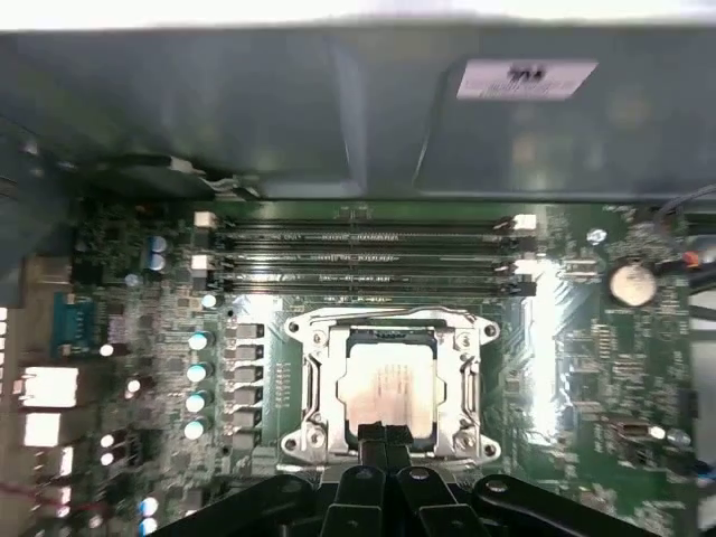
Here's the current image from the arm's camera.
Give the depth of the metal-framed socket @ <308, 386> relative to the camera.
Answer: 21.2 cm
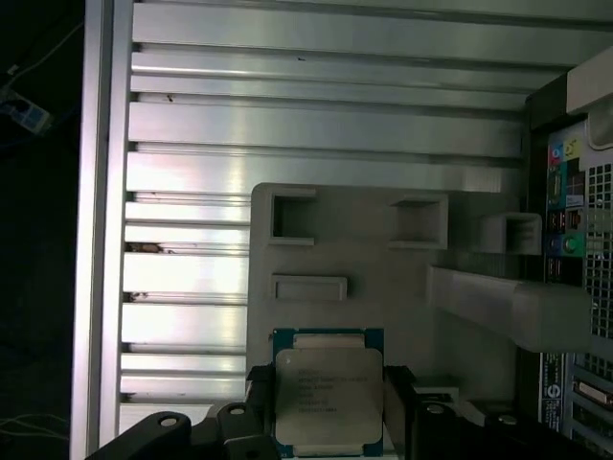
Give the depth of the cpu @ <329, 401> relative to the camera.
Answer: 14.3 cm
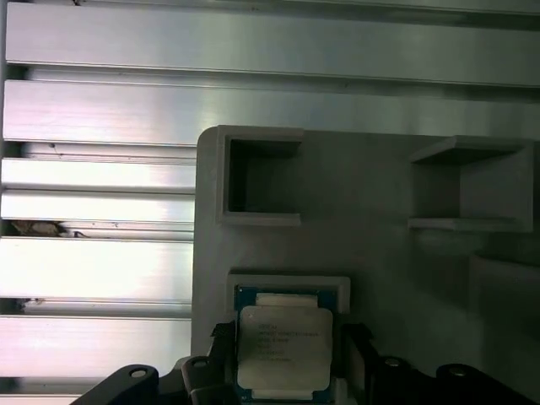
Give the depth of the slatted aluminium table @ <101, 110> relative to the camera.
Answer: 17.0 cm
